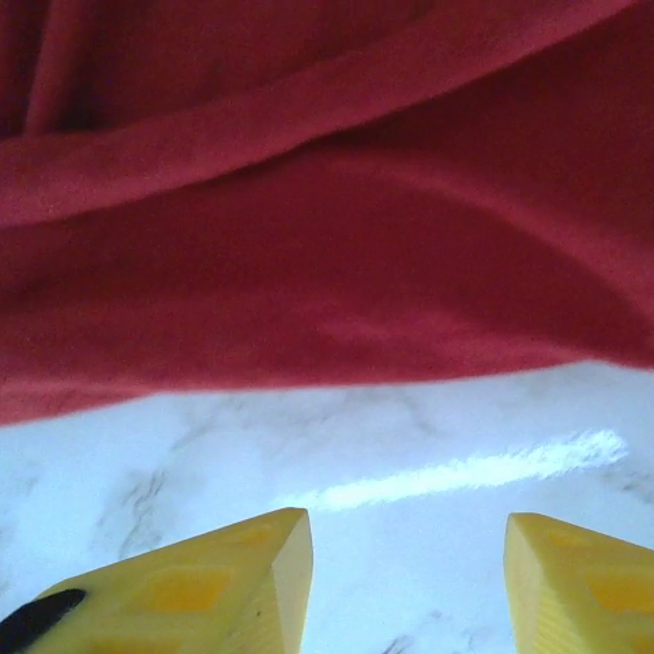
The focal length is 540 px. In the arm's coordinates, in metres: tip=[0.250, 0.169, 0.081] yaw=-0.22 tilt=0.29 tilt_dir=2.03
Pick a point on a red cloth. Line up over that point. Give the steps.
Red cloth: pixel (232, 194)
Where the gripper would land: (453, 403)
Offset right in the picture ≈ -0.063 m
Offset up in the picture ≈ 0.062 m
Picture right, in the arm's axes = (cos(yaw), sin(yaw)) = (cos(-0.22), sin(-0.22)) = (0.976, -0.218)
Picture up, in the arm's axes = (-sin(yaw), cos(yaw)) = (0.218, 0.976)
Move = offset right * picture right + offset up * picture up = -0.063 * (0.976, -0.218) + 0.062 * (0.218, 0.976) = (-0.048, 0.074) m
Target = tip + move = (0.250, 0.169) + (-0.048, 0.074) = (0.202, 0.243) m
Length of the move = sqrt((-0.048)^2 + 0.074^2) = 0.088 m
Already lined up (within 0.02 m)? 0.088 >= 0.02, so no
